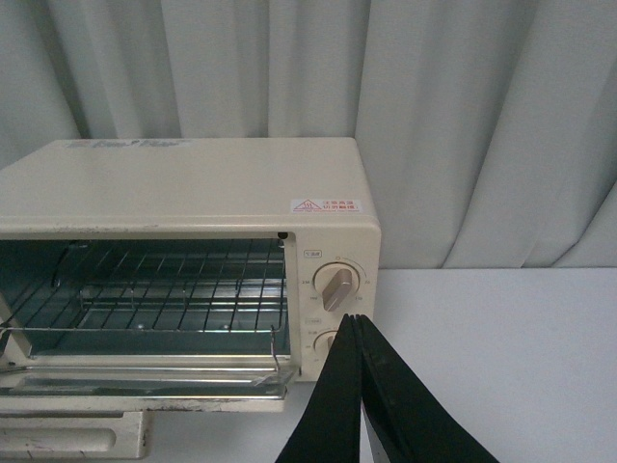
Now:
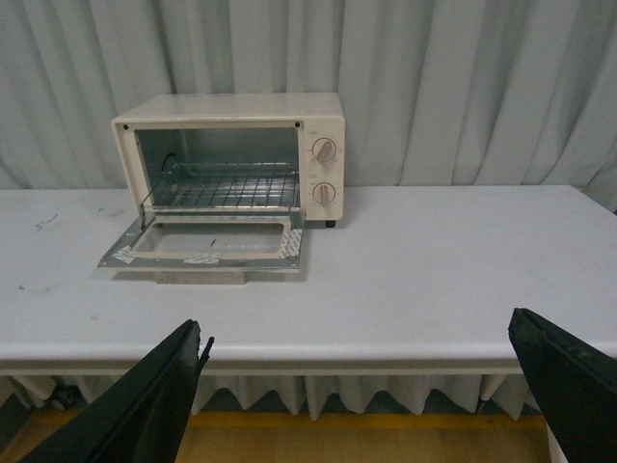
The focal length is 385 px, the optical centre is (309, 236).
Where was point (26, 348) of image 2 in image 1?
out of view
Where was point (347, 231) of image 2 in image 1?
hidden
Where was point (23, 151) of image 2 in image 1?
out of view
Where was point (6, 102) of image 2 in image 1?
out of view
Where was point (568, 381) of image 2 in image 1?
on the gripper
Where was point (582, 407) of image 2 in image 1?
on the gripper
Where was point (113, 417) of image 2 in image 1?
on the gripper
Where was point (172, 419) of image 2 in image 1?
on the gripper
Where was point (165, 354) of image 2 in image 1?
on the gripper
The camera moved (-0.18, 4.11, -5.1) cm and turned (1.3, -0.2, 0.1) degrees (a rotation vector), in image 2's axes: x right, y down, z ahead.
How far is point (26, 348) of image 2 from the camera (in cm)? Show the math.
Match in image 1: out of view, so can't triangulate
Estimated depth ~ 43.9 cm
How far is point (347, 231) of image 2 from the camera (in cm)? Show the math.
Match in image 1: hidden, so can't triangulate
Estimated depth ~ 68.8 cm
